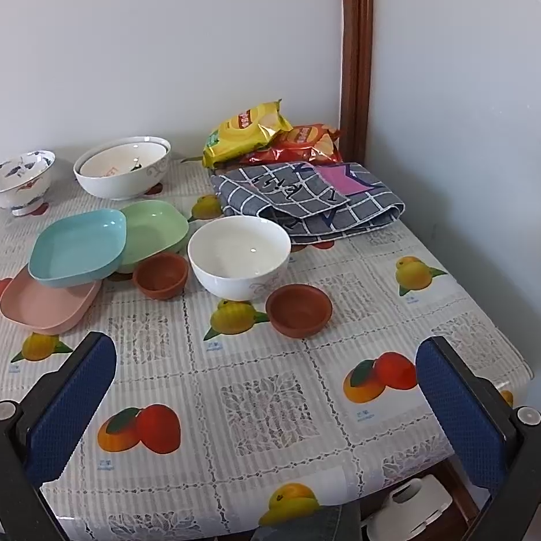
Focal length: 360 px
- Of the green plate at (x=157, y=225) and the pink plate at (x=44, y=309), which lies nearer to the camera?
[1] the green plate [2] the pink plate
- 2
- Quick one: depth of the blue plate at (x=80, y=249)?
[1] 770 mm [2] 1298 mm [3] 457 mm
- 3
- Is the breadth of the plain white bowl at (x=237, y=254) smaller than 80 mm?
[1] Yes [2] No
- 2
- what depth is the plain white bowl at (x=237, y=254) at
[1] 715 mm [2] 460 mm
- 2
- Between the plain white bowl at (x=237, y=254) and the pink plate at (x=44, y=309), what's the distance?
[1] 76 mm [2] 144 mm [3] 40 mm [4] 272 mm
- 4
